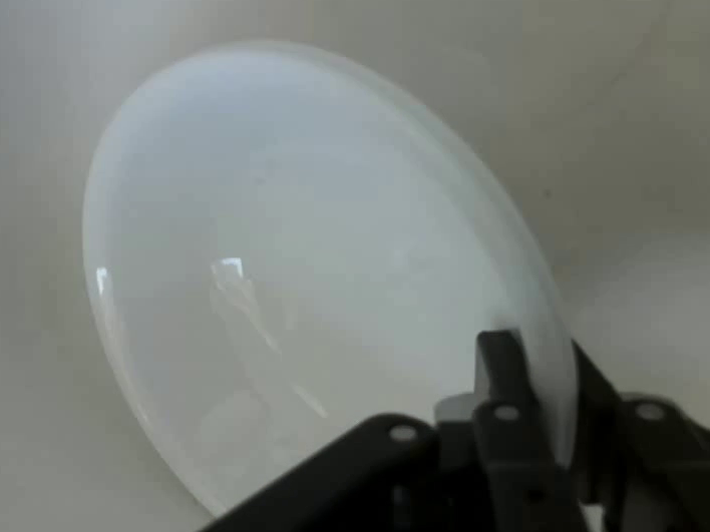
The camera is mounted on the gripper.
1. Give the 3D distance separating the spot at pixel [354, 212] and the spot at pixel [414, 326]. (Unit: meters)
around 0.03m
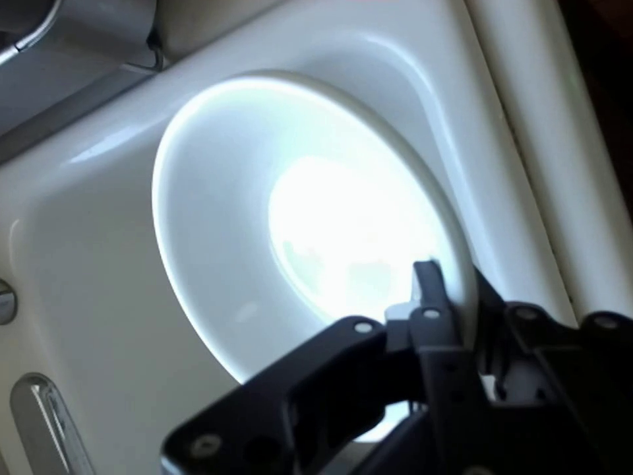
2. Give the 3D distance separating the spot at pixel [107, 30] and the spot at pixel [444, 322]. (Unit: meters)
around 0.27m
